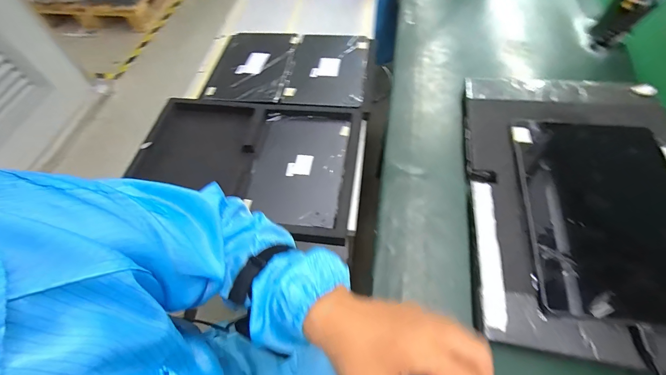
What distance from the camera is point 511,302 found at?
319 mm

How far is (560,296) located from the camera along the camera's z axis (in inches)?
11.98

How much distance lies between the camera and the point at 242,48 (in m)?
0.746

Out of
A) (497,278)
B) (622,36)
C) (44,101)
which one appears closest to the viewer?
(497,278)

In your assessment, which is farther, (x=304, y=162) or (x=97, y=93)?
(x=97, y=93)

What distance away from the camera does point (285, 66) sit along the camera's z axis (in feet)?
2.354

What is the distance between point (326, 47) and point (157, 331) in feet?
2.264

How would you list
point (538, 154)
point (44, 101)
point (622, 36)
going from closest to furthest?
point (538, 154) < point (622, 36) < point (44, 101)

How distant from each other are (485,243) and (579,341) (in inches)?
4.62

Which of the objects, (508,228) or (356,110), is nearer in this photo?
(508,228)

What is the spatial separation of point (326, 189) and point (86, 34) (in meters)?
2.060

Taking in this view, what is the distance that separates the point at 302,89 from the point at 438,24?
331 mm

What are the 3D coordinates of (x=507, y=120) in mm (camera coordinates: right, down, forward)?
(242, -93, 429)

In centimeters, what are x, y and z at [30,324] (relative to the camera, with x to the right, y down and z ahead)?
(-15.0, 6.8, 15.4)

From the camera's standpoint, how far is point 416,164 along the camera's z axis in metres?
0.449

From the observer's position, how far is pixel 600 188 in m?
0.367

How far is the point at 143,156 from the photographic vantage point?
0.592 m

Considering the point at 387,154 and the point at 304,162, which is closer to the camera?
the point at 387,154

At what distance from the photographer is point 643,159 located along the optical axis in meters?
0.375

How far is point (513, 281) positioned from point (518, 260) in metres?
0.024

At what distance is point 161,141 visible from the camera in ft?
2.022

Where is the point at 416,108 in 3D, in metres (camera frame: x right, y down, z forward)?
(0.135, -0.128, 0.504)

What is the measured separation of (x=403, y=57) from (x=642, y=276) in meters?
0.472
